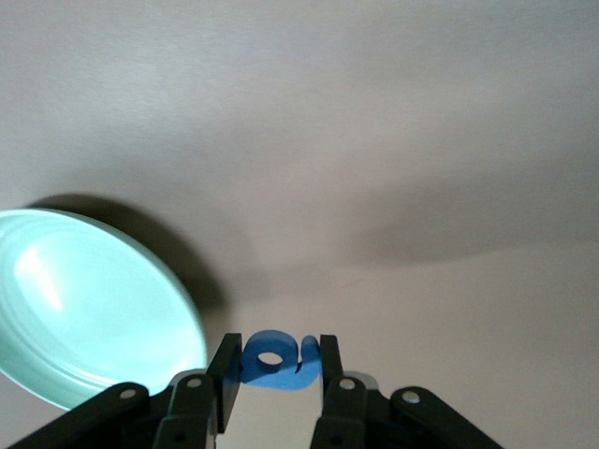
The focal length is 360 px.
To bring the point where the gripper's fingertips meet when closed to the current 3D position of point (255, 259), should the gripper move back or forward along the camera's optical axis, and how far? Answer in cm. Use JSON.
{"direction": "forward", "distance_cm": 8.7}

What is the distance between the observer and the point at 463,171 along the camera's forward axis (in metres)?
0.208

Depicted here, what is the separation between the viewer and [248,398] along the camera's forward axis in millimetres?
314

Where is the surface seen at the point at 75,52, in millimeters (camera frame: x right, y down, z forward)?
(-131, -101, 207)

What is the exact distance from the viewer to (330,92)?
199 mm

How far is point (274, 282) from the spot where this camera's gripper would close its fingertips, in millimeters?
97

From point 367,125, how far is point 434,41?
5.2cm

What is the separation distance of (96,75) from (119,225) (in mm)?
98

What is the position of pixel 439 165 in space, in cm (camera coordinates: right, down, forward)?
(7.9, -3.6, 20.8)

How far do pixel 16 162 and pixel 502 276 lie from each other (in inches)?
13.05

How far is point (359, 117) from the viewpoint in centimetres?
20.2

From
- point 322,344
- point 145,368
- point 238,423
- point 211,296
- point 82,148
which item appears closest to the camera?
point 322,344

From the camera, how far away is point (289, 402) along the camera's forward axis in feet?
1.019

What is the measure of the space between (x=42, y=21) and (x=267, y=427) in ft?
1.126

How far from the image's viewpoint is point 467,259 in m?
0.232

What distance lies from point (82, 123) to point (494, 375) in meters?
0.336

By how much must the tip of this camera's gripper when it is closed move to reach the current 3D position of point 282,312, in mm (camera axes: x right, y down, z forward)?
(-5, 0, 104)

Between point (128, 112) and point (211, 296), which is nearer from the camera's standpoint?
point (128, 112)

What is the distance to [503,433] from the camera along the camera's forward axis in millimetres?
296

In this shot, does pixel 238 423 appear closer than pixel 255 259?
No

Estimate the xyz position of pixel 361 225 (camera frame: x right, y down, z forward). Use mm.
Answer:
(38, -2, 231)

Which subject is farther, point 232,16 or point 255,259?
point 255,259

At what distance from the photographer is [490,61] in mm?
182

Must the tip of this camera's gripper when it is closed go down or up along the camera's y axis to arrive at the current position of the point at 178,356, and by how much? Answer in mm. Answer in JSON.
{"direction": "down", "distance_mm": 42}

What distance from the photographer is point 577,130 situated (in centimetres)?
19.1

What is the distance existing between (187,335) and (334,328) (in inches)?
4.46

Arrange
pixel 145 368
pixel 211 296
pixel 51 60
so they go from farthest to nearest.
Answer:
pixel 145 368 → pixel 211 296 → pixel 51 60
